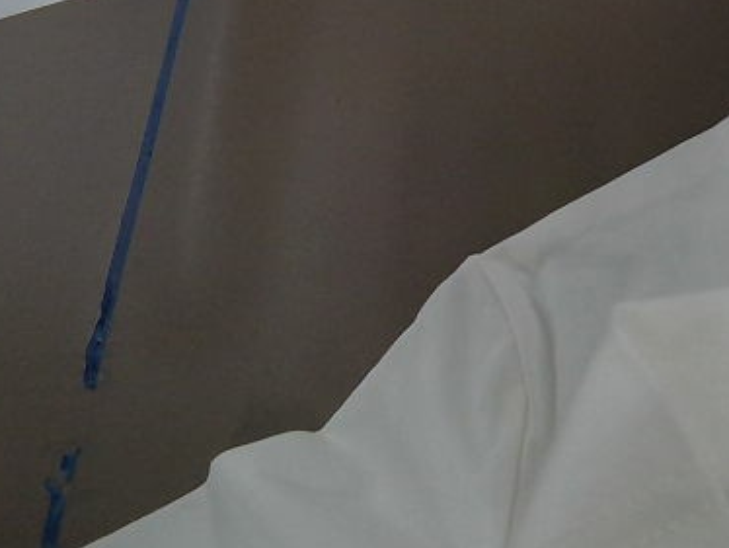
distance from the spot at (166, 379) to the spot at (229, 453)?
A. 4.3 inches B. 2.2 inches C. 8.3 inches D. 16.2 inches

B

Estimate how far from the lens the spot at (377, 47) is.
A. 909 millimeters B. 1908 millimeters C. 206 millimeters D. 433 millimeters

D

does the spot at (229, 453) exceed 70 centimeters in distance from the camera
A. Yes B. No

B

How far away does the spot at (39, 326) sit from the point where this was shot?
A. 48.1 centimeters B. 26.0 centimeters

A

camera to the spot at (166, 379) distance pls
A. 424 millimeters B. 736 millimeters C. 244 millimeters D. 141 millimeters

A

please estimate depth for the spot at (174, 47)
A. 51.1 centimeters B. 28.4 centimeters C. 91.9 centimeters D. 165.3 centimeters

A

